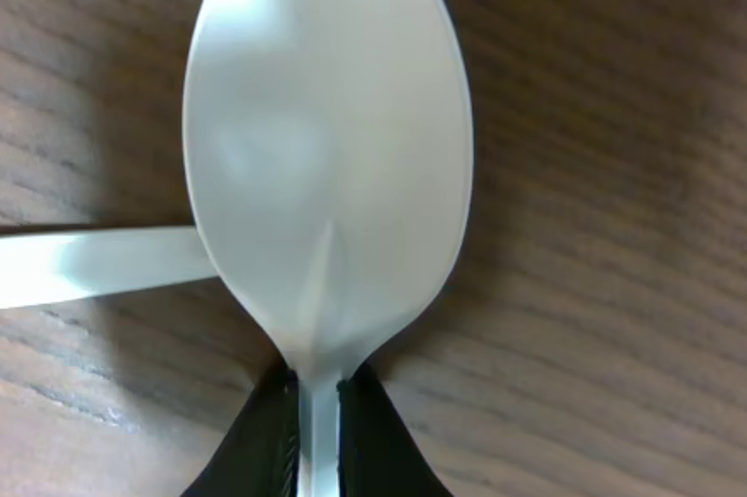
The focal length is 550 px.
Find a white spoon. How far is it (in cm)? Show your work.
Position in the image: (330, 100)
Edges: (192, 201), (469, 189)
Size in pixels = √((469 − 192)² + (201 − 189)²) = 277 px
Actual size ≈ 4.0 cm
Distance from the camera = focal length × actual size / size in pixels = 550 × 4.0 / 277 = 7.9 cm
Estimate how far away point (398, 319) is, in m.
0.09
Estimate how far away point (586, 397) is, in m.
0.10
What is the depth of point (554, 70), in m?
0.08
